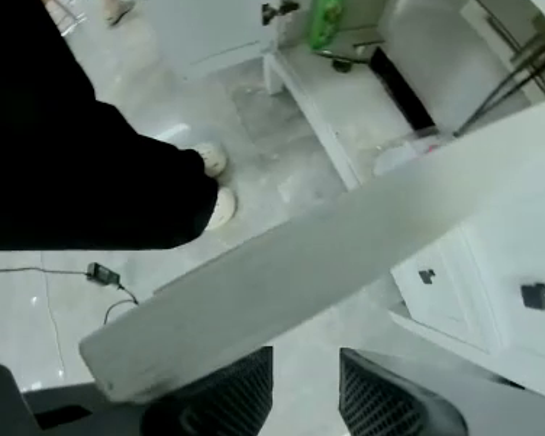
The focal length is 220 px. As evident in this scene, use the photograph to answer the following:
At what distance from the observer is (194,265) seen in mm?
718

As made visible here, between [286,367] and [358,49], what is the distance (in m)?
1.062

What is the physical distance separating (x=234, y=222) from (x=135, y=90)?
30.19 inches

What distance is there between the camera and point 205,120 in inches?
31.61

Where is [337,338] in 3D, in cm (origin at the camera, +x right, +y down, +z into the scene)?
(20.7, 40.3, 64.1)

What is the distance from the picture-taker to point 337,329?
2.121 feet

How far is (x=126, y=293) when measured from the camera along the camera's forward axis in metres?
0.716

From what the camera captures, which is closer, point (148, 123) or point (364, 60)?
point (364, 60)

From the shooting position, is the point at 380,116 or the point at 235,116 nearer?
the point at 380,116

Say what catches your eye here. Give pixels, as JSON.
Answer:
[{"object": "green bottle", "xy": [329, 5]}]

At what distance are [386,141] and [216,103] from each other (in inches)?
25.01

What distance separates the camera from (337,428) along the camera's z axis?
1.884 feet

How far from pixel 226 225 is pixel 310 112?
0.434 metres

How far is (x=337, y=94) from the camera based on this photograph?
1.813 ft

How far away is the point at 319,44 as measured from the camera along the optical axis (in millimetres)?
556

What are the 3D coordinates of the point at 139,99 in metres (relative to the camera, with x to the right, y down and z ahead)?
(-0.576, -0.511, 0.845)

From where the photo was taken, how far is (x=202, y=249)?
0.724m
